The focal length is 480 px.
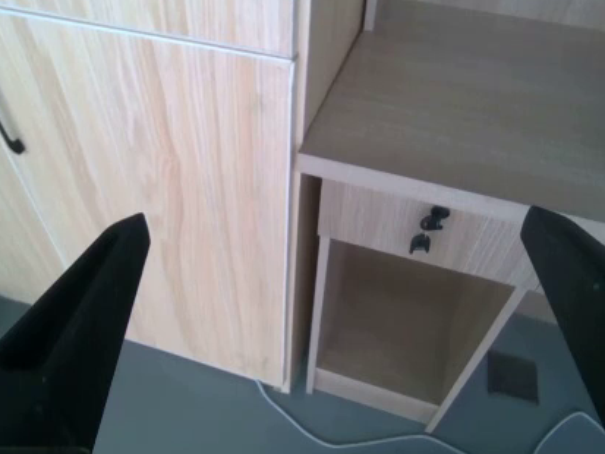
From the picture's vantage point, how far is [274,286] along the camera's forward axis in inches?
30.24

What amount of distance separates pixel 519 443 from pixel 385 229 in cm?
73.4

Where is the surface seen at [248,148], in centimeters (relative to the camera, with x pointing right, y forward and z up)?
(-6.5, 57.8, 9.2)

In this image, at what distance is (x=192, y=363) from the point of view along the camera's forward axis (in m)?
1.136

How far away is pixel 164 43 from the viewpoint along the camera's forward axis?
0.507 meters

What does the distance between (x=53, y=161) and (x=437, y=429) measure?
93.4 cm

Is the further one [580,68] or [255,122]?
[580,68]

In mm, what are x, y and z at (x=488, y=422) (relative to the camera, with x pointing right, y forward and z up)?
(418, 1067, -441)

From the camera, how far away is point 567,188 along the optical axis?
542 mm

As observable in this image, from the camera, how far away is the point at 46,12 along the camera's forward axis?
0.522 m

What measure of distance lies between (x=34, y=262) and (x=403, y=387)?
0.816 metres

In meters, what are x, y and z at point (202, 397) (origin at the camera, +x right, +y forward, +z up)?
(-0.230, 1.086, -0.398)

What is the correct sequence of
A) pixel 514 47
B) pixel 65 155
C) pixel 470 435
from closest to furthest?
1. pixel 65 155
2. pixel 514 47
3. pixel 470 435

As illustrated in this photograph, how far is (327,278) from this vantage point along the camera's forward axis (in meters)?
0.774

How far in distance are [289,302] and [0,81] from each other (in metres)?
0.520

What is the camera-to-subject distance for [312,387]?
1065 millimetres

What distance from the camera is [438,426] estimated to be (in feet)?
3.466

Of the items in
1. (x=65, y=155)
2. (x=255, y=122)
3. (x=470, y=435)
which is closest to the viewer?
(x=255, y=122)

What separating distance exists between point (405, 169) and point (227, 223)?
269 mm

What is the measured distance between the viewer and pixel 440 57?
720mm

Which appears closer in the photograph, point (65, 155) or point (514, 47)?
point (65, 155)

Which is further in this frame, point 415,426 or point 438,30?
point 415,426

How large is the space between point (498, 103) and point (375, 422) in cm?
73.6
